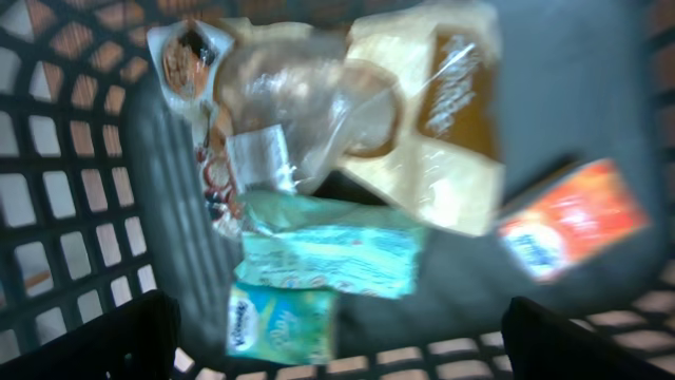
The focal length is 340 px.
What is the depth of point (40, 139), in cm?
18.1
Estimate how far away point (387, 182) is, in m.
0.221
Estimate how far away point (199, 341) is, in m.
0.260
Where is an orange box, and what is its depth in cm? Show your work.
Position in the image: (575, 215)
Edges: (512, 256), (627, 186)
Span in the image = √((627 − 512)² + (256 − 186)²) = 135 px
Actual span ≈ 8.9 cm
Depth = focal length × actual span / span in the image = 340 × 8.9 / 135 = 22.4 cm
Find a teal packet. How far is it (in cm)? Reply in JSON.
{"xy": [328, 248], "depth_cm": 22.6}
